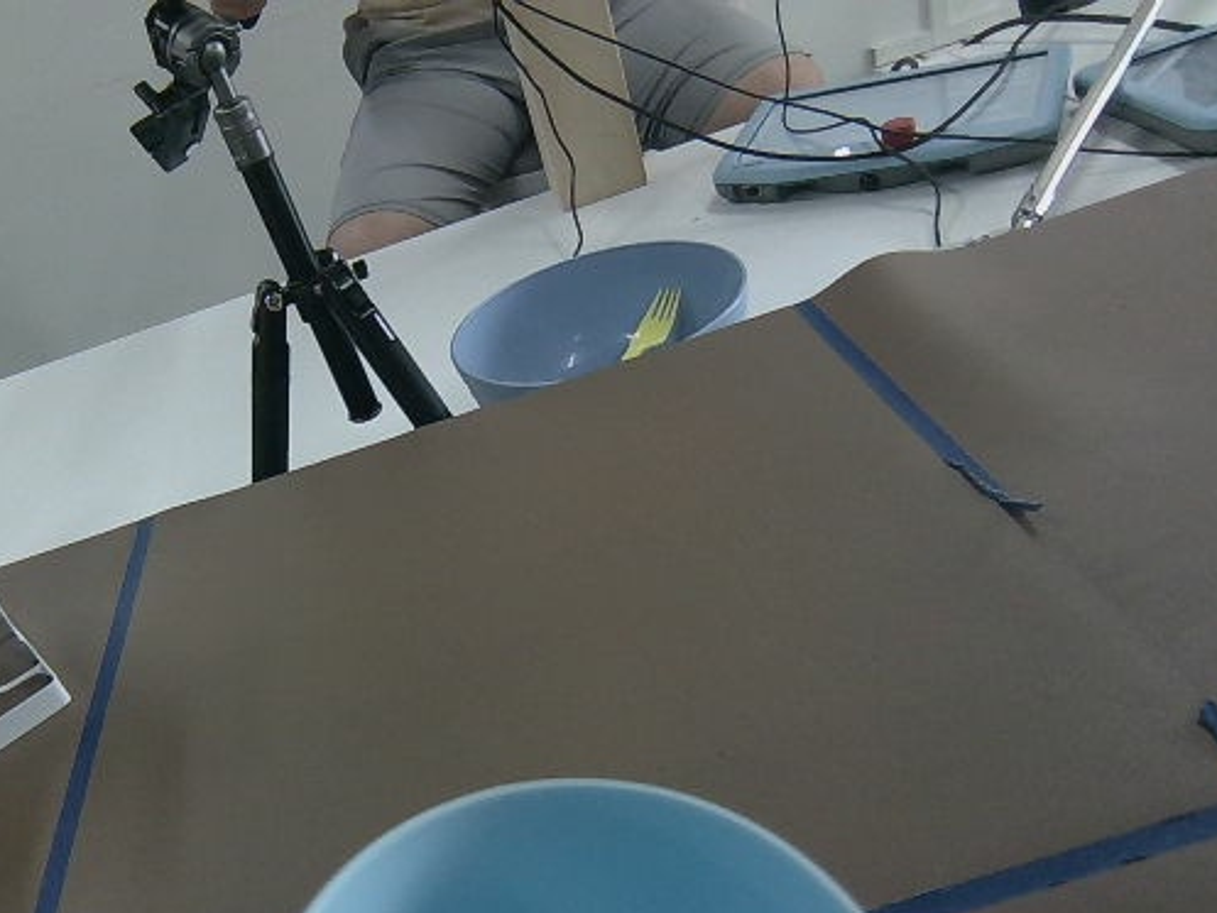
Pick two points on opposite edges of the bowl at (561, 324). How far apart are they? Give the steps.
True size ≈ 19.3 cm
Edges: (454, 357), (740, 262)
Size in the image = √((740 − 454)² + (357 − 262)²) = 301 px
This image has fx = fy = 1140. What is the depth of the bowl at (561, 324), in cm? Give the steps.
Depth = focal length × true size / size in the image = 1140 × 19.3 / 301 = 73.1 cm
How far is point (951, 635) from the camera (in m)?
0.41
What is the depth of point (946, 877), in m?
0.33
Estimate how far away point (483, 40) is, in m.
1.44
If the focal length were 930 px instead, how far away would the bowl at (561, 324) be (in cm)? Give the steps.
Depth = focal length × true size / size in the image = 930 × 19.3 / 301 = 59.6 cm
